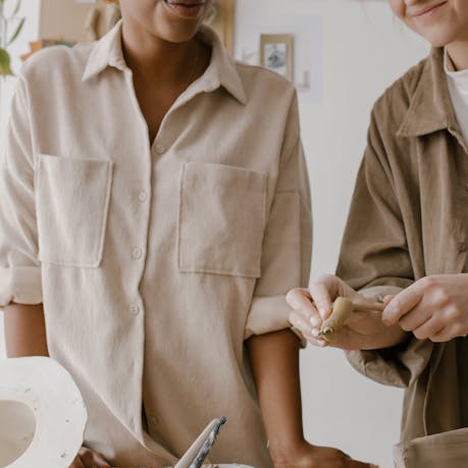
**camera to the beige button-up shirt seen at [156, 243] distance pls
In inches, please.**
Roughly 67.2in

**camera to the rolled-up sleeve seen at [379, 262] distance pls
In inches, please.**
Roughly 70.9in

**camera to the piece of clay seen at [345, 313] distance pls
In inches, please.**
Roughly 57.2in

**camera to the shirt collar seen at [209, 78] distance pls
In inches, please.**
Roughly 68.7in

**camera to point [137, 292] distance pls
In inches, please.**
Roughly 66.8in

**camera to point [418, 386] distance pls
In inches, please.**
Roughly 68.6in

